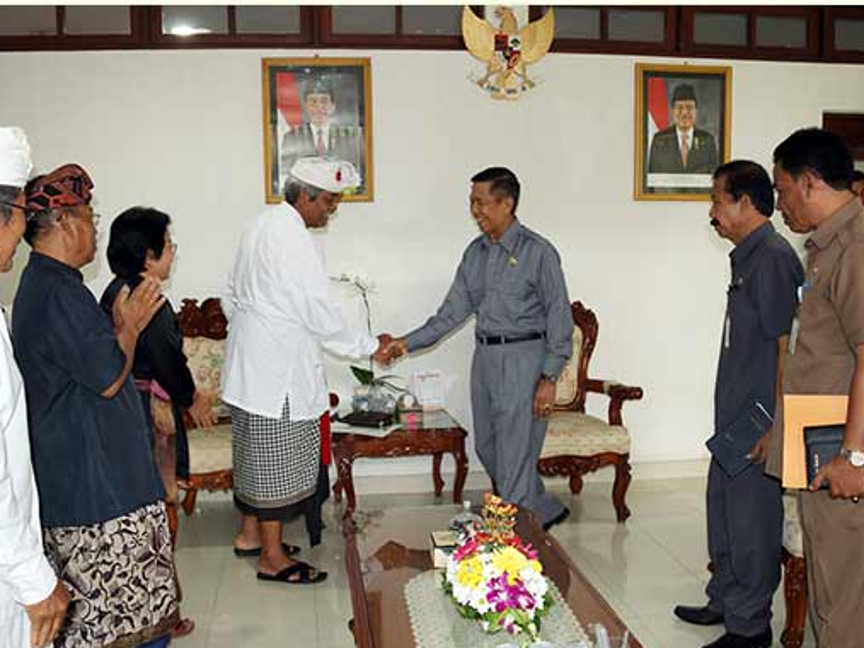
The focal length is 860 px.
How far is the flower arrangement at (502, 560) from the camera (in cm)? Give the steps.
Opposite edges: (493, 494), (493, 634)
Actual size ≈ 34.6 cm
Size in pixels = 634 − 494 = 140 px
Depth = focal length × actual size ÷ size in pixels = 860 × 34.6 ÷ 140 = 212.5 cm
